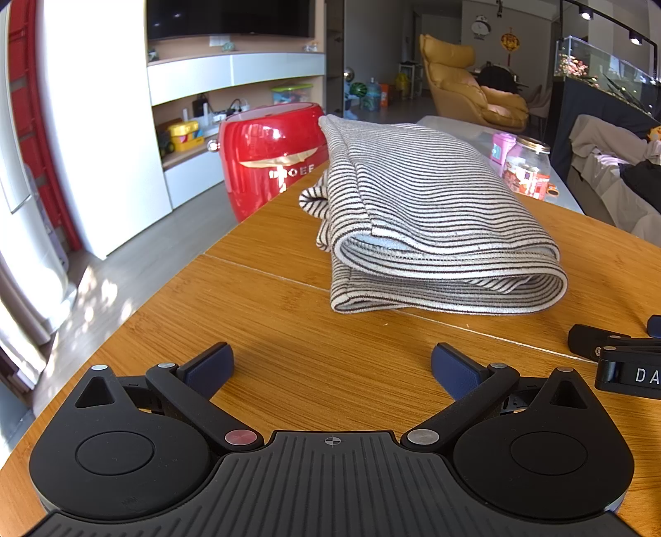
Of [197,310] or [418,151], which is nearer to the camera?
[197,310]

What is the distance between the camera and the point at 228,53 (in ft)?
4.426

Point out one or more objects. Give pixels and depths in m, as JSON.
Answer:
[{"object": "wooden table", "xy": [256, 331], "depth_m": 0.173}, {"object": "striped garment", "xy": [426, 215], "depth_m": 0.180}]

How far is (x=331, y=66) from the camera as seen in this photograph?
234.8 centimetres

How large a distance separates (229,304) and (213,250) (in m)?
0.067

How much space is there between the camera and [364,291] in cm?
17.1

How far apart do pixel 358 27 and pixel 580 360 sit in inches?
160.61

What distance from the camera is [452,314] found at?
0.182 meters

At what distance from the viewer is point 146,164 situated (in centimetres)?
117.5

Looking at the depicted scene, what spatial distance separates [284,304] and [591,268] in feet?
0.924

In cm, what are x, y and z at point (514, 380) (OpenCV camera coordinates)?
(5.7, 3.3, 8.0)

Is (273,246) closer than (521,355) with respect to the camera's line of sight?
No

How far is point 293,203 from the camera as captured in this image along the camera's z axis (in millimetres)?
301

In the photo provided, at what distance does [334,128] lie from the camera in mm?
234

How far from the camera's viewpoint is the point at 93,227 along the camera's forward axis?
1057 millimetres

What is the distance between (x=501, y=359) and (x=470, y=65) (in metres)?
2.971

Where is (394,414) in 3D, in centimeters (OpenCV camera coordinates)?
(3.0, 6.6, 13.2)

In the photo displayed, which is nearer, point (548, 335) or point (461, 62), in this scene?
point (548, 335)
